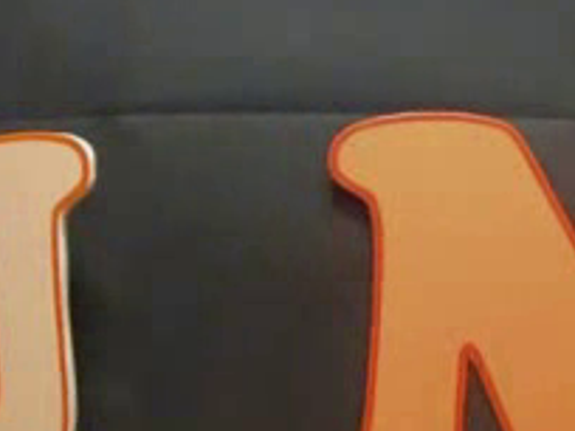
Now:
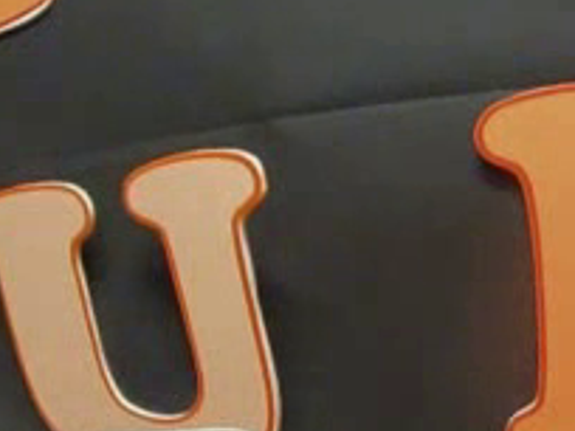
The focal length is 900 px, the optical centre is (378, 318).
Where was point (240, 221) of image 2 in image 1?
[62, 214]
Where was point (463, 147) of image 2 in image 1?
[316, 167]
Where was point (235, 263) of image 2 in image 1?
[50, 259]
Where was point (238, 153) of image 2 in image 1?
[72, 139]
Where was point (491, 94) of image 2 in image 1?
[356, 115]
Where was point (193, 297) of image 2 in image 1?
[2, 291]
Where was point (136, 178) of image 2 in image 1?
out of view
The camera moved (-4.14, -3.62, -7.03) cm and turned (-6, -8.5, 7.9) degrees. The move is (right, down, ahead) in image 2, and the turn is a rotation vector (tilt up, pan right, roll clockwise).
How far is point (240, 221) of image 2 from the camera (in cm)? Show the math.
Same point in image 1: (62, 214)
Lens distortion: too large to triangulate
Estimated depth ~ 75.0 cm
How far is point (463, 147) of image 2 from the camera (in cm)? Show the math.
Same point in image 1: (316, 167)
Lens distortion: too large to triangulate
Estimated depth ~ 70.3 cm
